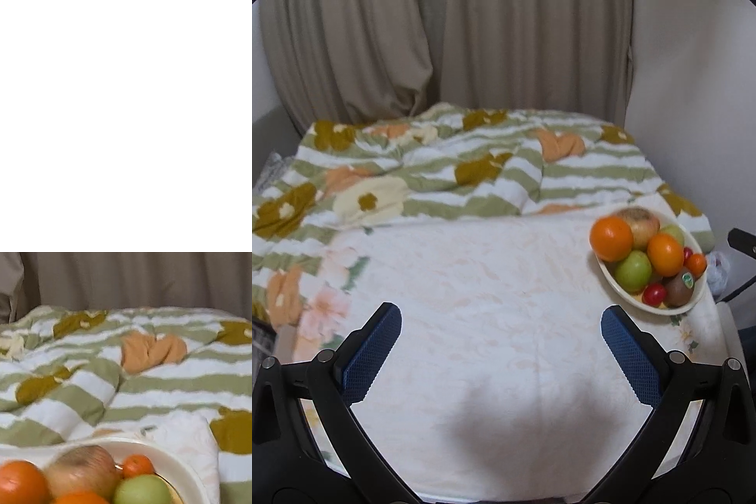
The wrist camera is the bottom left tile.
Query: Please give distance of the bowl near column 198, row 501 from the spot at pixel column 234, row 444. (in centimetres)
Result: 25.2 cm
Query: how far behind the spot at pixel column 18, row 437, depth-wise, is the spot at pixel column 43, row 309 in centimetres?
Result: 75.8 cm
Query: how far behind the bowl near column 198, row 501, depth-wise, is the spot at pixel column 234, row 444 in centimetres?
Result: 22.0 cm
Query: Between the spot at pixel column 118, row 260 and the spot at pixel column 18, row 437, what's the distance in centimetres?
Result: 101.9 cm
Query: Of the two, the spot at pixel column 201, row 423 and the spot at pixel column 118, row 260, which is closest to the camera?
Result: the spot at pixel column 201, row 423
Query: How much distance separates the camera from the spot at pixel column 216, row 276 in centimetres?
Result: 127.6 cm
